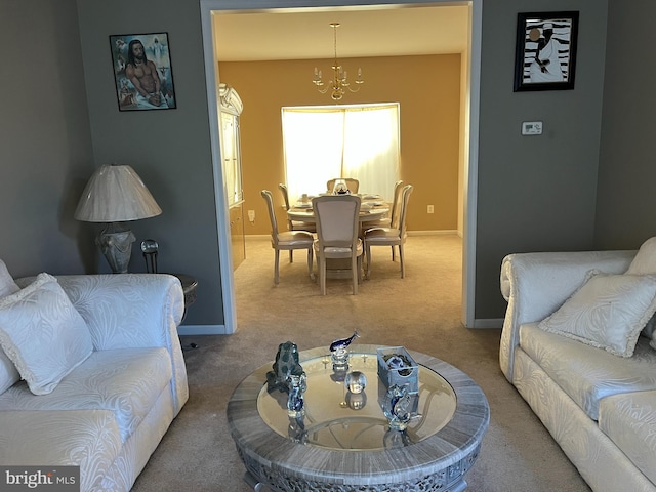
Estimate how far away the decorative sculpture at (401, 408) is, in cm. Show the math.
Edge pixels: (399, 386), (400, 430)
Physical size ≈ 14.1 cm
Size in the image = √((400 - 399)² + (430 - 386)²) = 44 px
Focal length ≈ 500 px
Distance = focal length · physical size / size in the image = 500 · 14.1 / 44 = 160.2 cm
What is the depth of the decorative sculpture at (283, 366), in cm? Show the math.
Edge pixels: (291, 341), (269, 391)
Physical size ≈ 20.4 cm
Size in the image = √((291 - 269)² + (391 - 341)²) = 55 px
Distance = focal length · physical size / size in the image = 500 · 20.4 / 55 = 185.5 cm
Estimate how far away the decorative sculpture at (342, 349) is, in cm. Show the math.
Edge pixels: (354, 331), (341, 371)
Physical size ≈ 17.3 cm
Size in the image = √((354 - 341)² + (371 - 331)²) = 42 px
Distance = focal length · physical size / size in the image = 500 · 17.3 / 42 = 206.0 cm
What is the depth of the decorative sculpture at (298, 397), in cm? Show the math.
Edge pixels: (297, 374), (296, 417)
Physical size ≈ 14.7 cm
Size in the image = √((297 - 296)² + (417 - 374)²) = 43 px
Distance = focal length · physical size / size in the image = 500 · 14.7 / 43 = 170.9 cm
